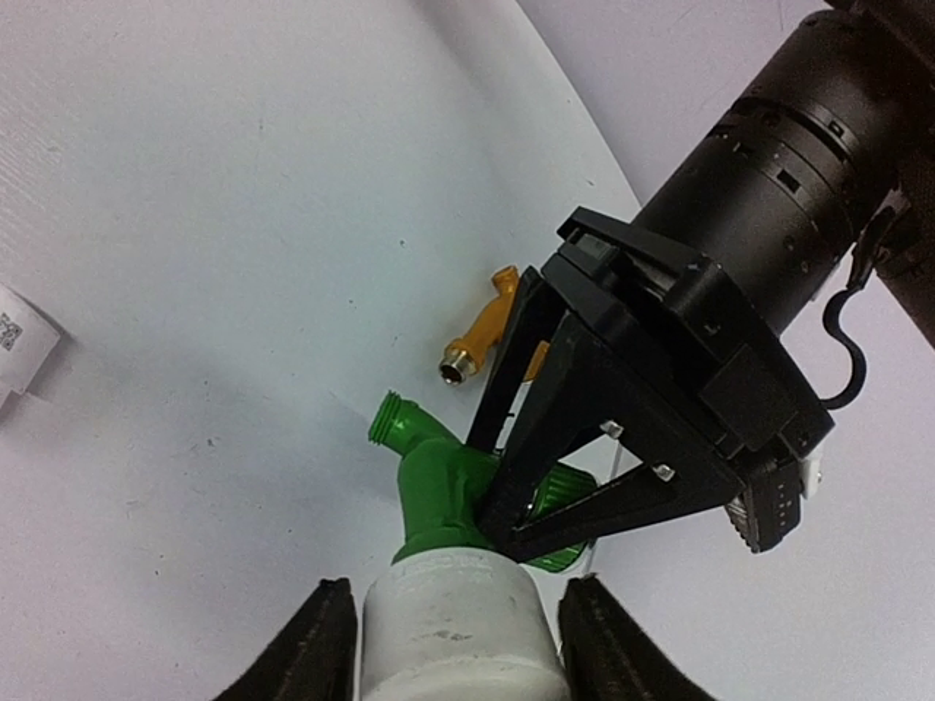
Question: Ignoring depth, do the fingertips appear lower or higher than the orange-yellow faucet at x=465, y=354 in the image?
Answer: The fingertips are lower in the image.

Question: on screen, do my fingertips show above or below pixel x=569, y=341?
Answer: The fingertips appear below pixel x=569, y=341 in the photo.

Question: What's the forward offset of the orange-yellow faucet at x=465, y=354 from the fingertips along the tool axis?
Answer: About 9.3 in, forward only.

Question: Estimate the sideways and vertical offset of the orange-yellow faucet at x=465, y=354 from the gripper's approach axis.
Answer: It's 0.2 in right and 2.4 in down.

